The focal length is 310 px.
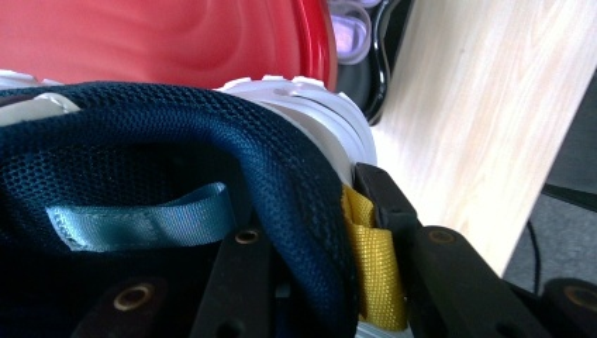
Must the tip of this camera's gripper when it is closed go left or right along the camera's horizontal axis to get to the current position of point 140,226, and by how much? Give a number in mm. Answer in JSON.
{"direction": "left", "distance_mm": 54}

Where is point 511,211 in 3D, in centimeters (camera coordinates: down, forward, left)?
(6.2, 43.9, -30.8)

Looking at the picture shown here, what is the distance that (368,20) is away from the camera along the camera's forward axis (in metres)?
0.358

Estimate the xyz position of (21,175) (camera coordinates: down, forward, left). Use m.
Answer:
(0.002, 0.074, 0.068)

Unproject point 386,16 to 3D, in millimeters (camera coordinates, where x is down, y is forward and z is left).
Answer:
(-184, 365, -105)

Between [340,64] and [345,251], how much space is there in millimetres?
340

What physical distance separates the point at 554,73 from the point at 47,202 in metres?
0.517

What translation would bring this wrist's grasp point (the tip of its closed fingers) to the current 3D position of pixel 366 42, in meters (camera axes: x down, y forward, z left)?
(-0.158, 0.249, -0.071)

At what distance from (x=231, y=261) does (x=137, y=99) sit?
45 millimetres

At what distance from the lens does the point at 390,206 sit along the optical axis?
0.272 feet

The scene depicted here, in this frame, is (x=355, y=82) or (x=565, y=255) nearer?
(x=355, y=82)

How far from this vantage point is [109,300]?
0.183ft

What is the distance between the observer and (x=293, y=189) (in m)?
0.072

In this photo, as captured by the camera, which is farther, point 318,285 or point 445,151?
point 445,151

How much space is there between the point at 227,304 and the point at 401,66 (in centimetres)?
47.6

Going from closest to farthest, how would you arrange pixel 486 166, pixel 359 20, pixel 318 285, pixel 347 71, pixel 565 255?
1. pixel 318 285
2. pixel 359 20
3. pixel 347 71
4. pixel 486 166
5. pixel 565 255

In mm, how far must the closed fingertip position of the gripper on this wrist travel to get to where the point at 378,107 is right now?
299

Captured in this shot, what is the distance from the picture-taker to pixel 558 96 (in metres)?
0.391

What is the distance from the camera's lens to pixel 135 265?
90 millimetres

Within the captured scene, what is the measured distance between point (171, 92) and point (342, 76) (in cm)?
34.5

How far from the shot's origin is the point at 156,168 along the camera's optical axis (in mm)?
87

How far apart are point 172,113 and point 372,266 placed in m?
0.061

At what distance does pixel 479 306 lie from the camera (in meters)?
0.052

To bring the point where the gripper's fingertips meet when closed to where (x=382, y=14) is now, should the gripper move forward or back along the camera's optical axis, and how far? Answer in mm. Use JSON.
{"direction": "forward", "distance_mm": 248}

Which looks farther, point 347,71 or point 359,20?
point 347,71

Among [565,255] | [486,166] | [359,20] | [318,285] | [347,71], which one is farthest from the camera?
[565,255]

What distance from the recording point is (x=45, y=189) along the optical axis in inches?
3.04
